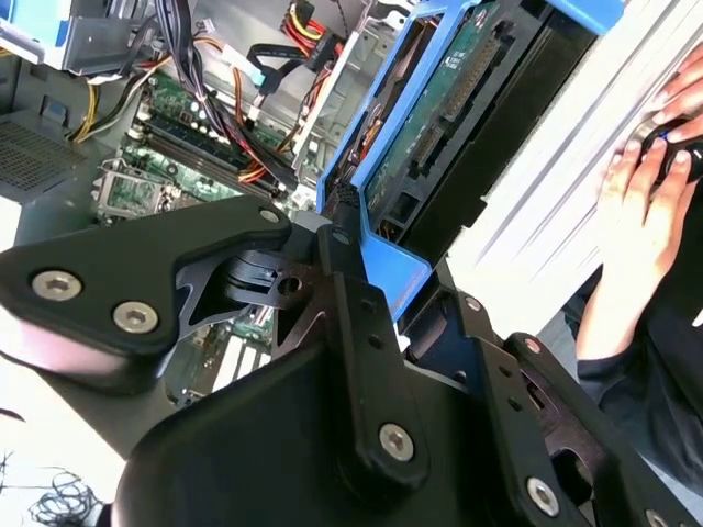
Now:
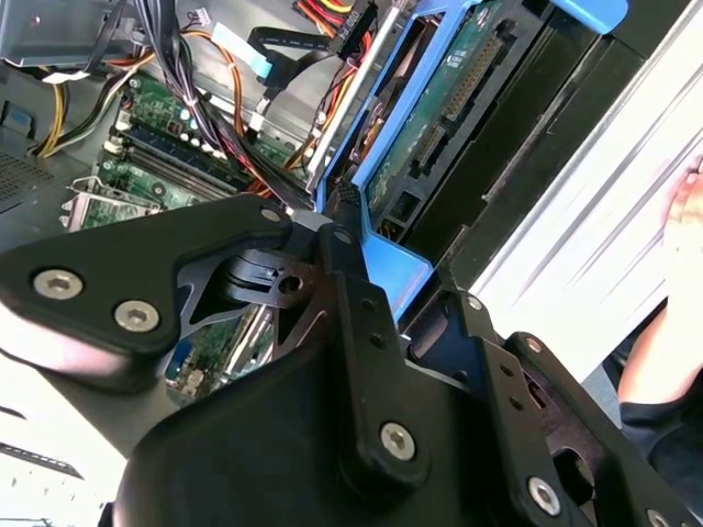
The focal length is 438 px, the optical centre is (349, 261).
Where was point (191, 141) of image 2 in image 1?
[200, 128]
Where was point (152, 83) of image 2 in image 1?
[166, 81]
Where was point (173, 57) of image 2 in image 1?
[187, 63]
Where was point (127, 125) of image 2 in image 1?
[147, 116]
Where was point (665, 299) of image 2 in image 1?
[603, 263]
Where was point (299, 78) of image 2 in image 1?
[287, 78]
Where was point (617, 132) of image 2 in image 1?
[555, 120]
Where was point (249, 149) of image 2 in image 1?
[248, 136]
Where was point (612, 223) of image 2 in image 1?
[554, 197]
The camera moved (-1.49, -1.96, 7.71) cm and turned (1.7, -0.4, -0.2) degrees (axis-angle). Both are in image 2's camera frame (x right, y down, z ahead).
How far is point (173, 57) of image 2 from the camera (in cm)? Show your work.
Match in image 1: (187, 63)
Lens distortion: small
With the camera's turn undone = (187, 63) rotated by (-1.7, 0.4, 0.2) degrees = (193, 78)
Parallax in y = 78 - 57 = 21 px
Pixels from centre = 78 - 261 = -183 px
Depth = (focal length * move down - pixels from centre * move ahead) / parallax = (438 * (-1.96) - (-183) * 7.71) / 21 = (-858.48 - (-1410.93)) / 21 = 552.45 / 21 = 26.3 cm
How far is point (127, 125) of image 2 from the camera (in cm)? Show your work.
Match in image 1: (147, 116)
Lens distortion: small
With the camera's turn undone = (147, 116) rotated by (-1.7, 0.4, 0.2) degrees = (153, 130)
Parallax in x = 153 - 127 = 26 px
Pixels from centre = 153 - 349 = -196 px
Depth = (focal length * move right - pixels from centre * move ahead) / parallax = (438 * (-1.49) - (-196) * 7.71) / 26 = (-652.62 - (-1511.16)) / 26 = 858.54 / 26 = 33.0 cm
